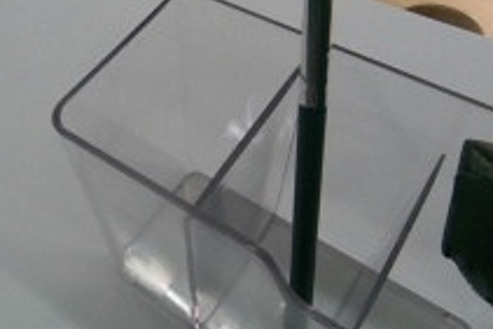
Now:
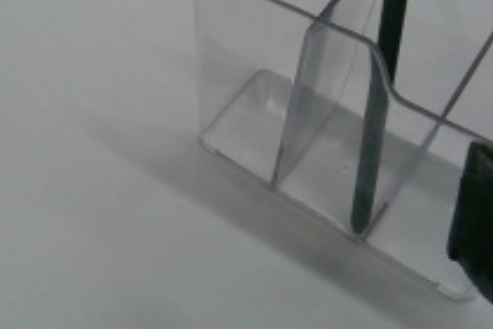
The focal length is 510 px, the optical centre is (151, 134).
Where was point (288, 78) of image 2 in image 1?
[180, 250]
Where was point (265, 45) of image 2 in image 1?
[147, 216]
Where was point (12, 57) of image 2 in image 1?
out of view
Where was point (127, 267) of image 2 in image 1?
out of view
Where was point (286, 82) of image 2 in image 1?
[179, 253]
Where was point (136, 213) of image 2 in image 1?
out of view
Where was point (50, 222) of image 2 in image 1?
out of view
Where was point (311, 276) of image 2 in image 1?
out of view
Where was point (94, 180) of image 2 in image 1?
out of view
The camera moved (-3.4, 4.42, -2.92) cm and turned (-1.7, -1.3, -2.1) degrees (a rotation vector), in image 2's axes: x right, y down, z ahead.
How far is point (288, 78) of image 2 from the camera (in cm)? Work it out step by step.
Same point in image 1: (180, 250)
Lens distortion: small
Corrected for the turn = (180, 250) rotated by (1.7, 1.3, 2.1) degrees = (187, 236)
Disparity in y = 236 - 78 = 158 px
Pixels from centre = 236 - 134 = 102 px
Depth = (focal length * move down - pixels from centre * move ahead) / disparity = (510 * 4.42 - 102 * (-2.92)) / 158 = (2254.2 - (-297.84)) / 158 = 2552.04 / 158 = 16.2 cm
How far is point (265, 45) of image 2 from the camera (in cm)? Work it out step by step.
Same point in image 1: (147, 216)
Lens distortion: small
Corrected for the turn = (147, 216) rotated by (1.7, 1.3, 2.1) degrees = (156, 201)
Disparity in y = 201 - 45 = 156 px
Pixels from centre = 201 - 134 = 67 px
Depth = (focal length * move down - pixels from centre * move ahead) / disparity = (510 * 4.42 - 67 * (-2.92)) / 156 = (2254.2 - (-195.64)) / 156 = 2449.84 / 156 = 15.7 cm
